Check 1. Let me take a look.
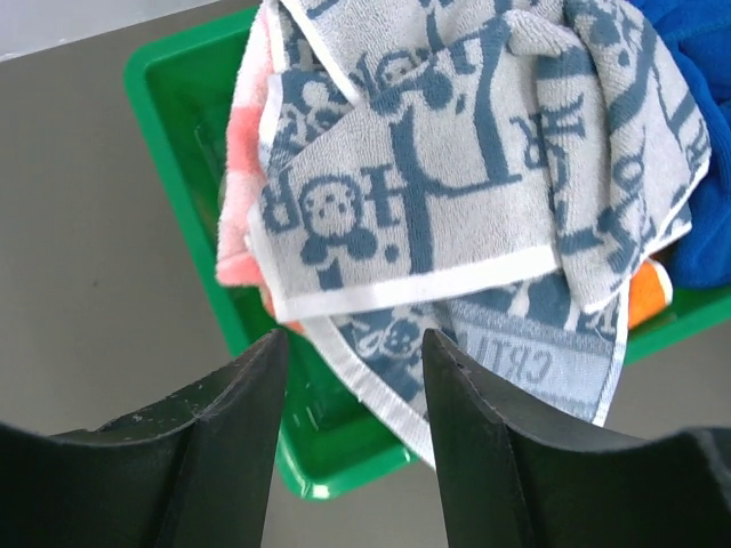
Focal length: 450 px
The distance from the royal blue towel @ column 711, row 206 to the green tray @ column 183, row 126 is 0.303 meters.
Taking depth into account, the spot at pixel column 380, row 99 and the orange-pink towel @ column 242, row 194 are 0.078 meters apart.
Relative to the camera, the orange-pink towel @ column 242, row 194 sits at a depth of 0.210 meters.
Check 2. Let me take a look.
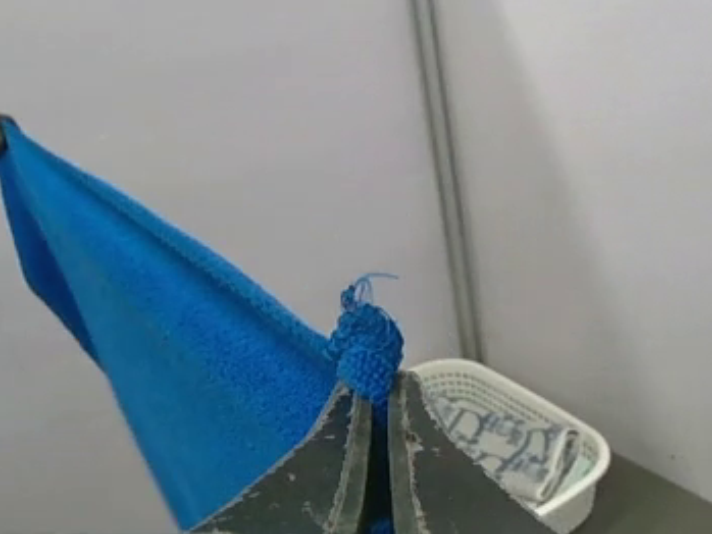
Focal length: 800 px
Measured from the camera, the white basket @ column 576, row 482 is 0.917 meters away.
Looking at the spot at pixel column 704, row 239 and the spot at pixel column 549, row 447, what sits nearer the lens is the spot at pixel column 704, row 239.
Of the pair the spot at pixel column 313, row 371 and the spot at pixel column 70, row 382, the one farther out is the spot at pixel column 70, row 382.
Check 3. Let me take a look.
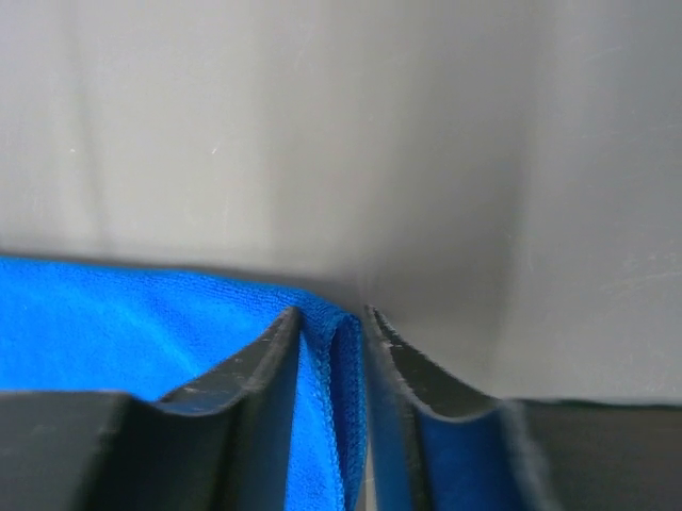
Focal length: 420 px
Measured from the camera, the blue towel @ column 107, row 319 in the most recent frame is 0.204 meters away.
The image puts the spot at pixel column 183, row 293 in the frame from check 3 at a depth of 0.177 meters.
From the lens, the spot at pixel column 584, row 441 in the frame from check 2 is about 0.947 meters away.
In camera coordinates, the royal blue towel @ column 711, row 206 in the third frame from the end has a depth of 0.249 meters.
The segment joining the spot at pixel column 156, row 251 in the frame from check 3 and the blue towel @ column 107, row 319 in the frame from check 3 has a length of 0.047 meters.
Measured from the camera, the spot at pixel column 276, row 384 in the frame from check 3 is 0.086 meters away.
